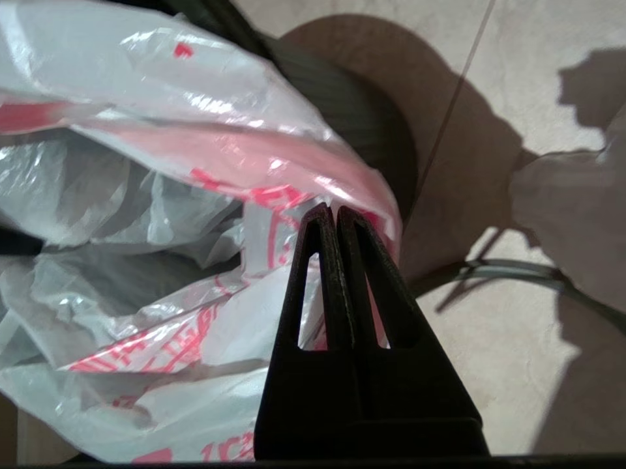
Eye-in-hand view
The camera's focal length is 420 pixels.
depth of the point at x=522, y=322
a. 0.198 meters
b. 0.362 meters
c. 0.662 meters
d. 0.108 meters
b
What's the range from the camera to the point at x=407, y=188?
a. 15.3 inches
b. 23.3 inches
a
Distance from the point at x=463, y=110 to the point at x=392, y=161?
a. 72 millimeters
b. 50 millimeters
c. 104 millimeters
a
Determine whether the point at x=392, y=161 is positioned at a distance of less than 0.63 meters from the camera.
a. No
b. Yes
b
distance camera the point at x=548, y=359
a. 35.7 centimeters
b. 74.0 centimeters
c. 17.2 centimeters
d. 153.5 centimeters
a
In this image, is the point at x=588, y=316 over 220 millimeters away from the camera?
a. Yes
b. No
a
